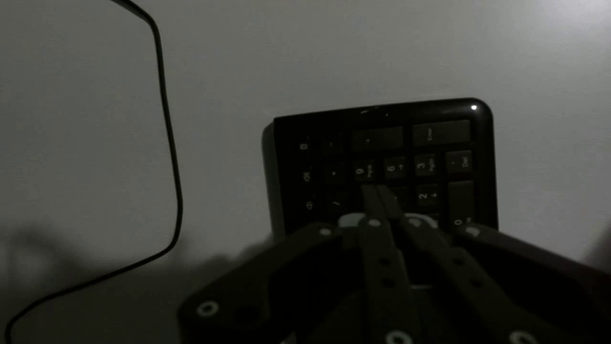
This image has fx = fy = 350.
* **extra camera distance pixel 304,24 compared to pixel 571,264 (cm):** 13.5
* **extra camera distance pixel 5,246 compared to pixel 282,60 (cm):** 5.2
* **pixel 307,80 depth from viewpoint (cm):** 24.2
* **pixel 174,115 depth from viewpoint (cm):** 26.0
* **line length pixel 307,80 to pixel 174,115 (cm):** 10.3
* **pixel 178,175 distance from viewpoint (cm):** 26.5
